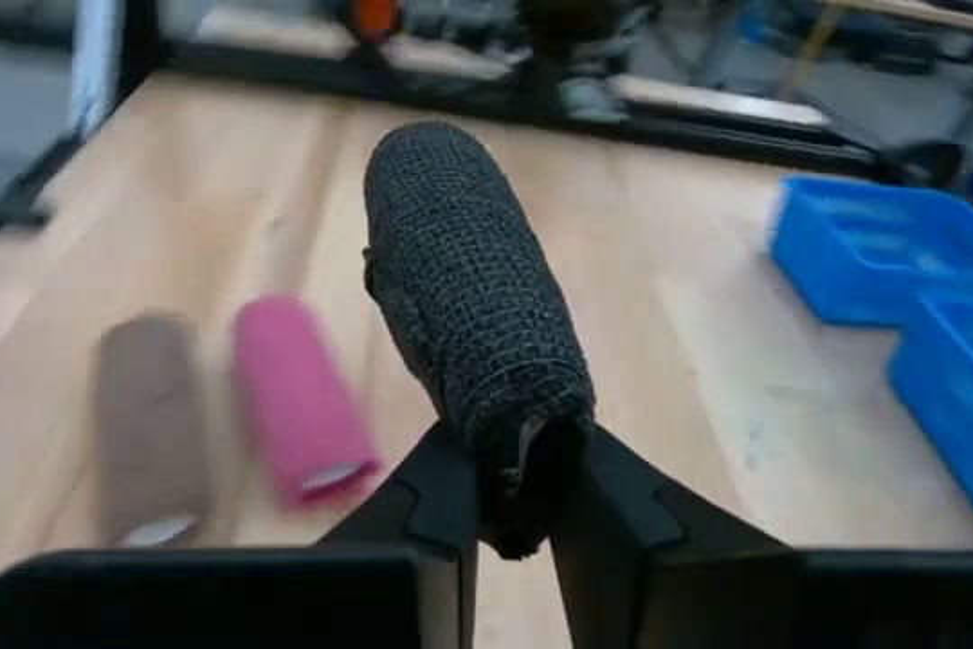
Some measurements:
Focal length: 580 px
(1) In an unmirrored copy of the camera image, which side of the brown bandage roll at x=148, y=395 would the pink roll at x=305, y=420 appear on: right or left?
Solution: right
(2) If this photo were mirrored horizontally, would the pink roll at x=305, y=420 appear to the right or left of the brown bandage roll at x=148, y=395?
Solution: left
